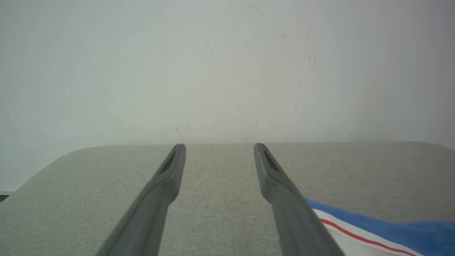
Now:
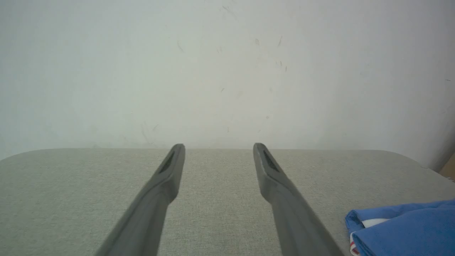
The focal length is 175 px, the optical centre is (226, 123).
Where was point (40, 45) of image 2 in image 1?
[87, 54]
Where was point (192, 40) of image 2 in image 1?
[221, 40]
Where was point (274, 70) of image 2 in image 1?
[302, 64]
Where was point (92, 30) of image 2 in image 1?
[132, 38]
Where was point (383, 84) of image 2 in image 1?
[419, 72]
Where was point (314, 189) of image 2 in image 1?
[348, 180]
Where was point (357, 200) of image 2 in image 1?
[394, 191]
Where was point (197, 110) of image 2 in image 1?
[226, 107]
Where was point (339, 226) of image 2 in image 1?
[376, 214]
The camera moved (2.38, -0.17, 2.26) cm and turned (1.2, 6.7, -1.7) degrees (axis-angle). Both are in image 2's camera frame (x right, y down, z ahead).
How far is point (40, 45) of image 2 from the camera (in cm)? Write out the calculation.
Same point in image 1: (87, 54)
Lens distortion: too large to triangulate
Depth ≈ 37.6 cm
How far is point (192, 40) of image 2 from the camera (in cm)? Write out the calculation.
Same point in image 1: (221, 40)
Lens distortion: small
Without the rotation = (221, 40) rotated by (-1.2, -6.7, 1.7) degrees = (203, 43)
Disparity in x = 203 - 192 = 11 px
Pixels from centre = 203 - 226 = -23 px
Depth = (focal length · move right - pixels from centre · move ahead) / disparity = (175 · 2.38 - (-23) · 2.26) / 11 = (416.5 - (-51.98)) / 11 = 468.48 / 11 = 42.6 cm
